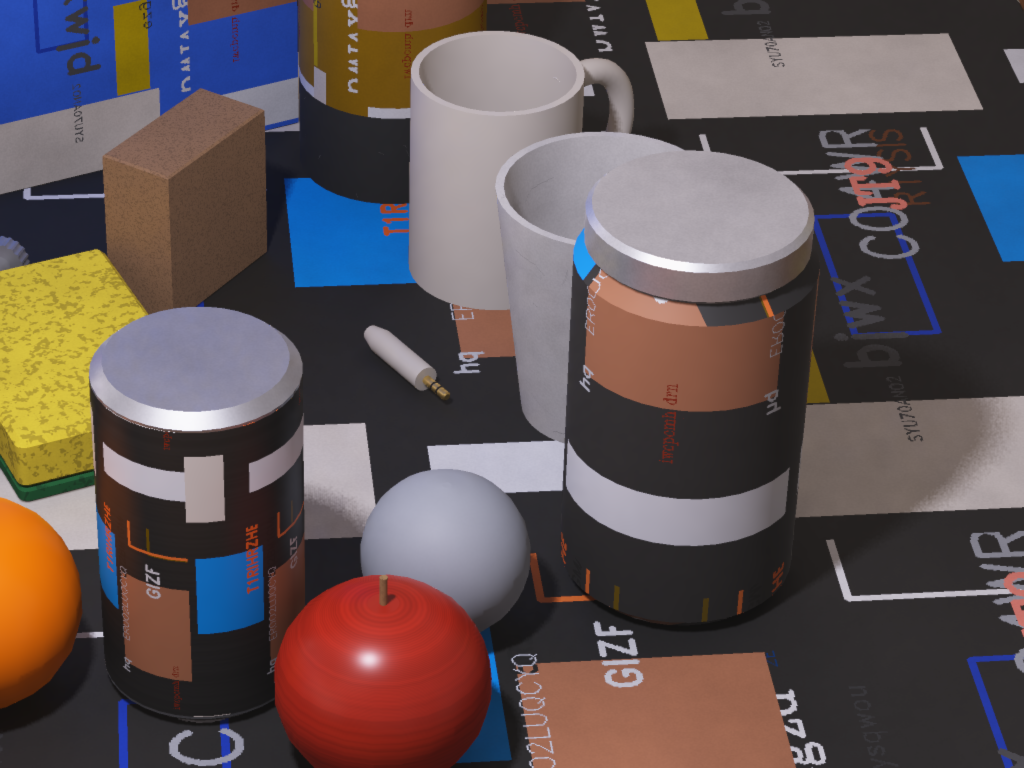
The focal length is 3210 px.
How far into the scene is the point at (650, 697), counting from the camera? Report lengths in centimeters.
105.5

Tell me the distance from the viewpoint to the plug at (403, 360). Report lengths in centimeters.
119.8

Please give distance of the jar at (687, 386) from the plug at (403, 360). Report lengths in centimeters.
19.9

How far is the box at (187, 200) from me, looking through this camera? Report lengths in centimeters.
120.8

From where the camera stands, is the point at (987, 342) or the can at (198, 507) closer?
can at (198, 507)

